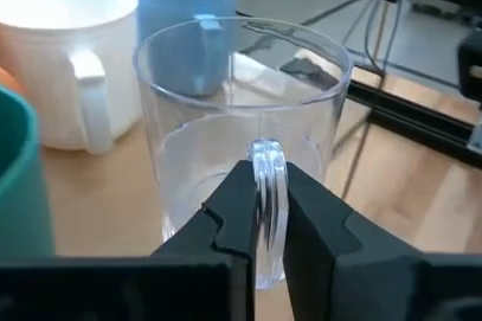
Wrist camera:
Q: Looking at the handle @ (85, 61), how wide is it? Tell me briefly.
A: Around 0.5 in across.
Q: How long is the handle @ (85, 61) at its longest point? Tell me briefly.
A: Around 2.1 in, longest side.
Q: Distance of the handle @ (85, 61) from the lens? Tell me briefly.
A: It's 7.7 in away.
